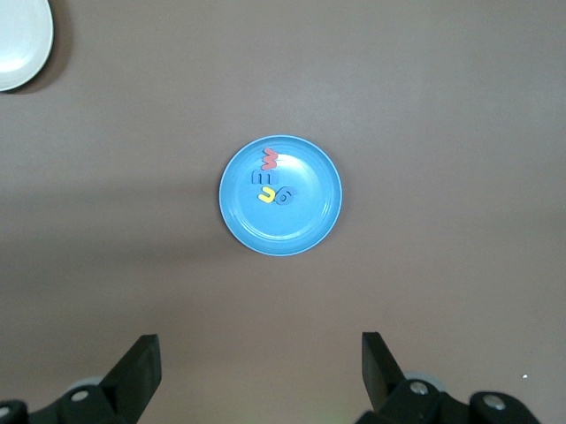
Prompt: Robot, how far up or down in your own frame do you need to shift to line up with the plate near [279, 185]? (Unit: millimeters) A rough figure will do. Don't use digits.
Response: up: fifty-nine millimetres

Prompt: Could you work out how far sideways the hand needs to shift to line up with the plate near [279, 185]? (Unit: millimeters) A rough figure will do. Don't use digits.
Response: right: six millimetres

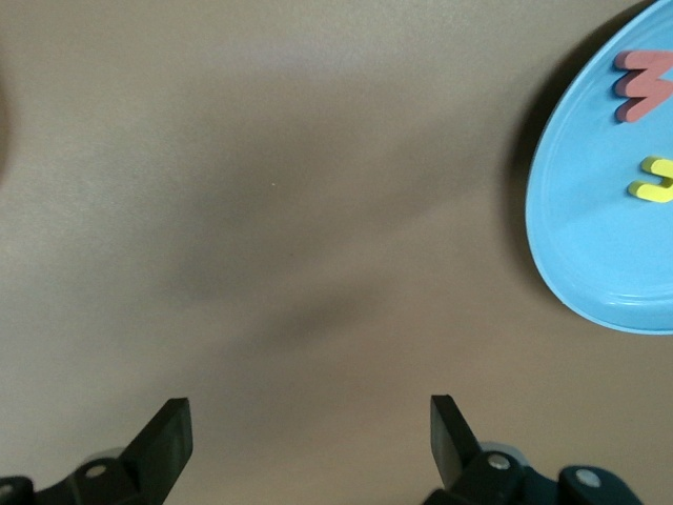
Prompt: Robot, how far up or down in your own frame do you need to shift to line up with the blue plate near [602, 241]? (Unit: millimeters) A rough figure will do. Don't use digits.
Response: up: fifty-eight millimetres

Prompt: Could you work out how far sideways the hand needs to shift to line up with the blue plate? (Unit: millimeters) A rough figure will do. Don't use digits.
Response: right: one hundred seventy-two millimetres

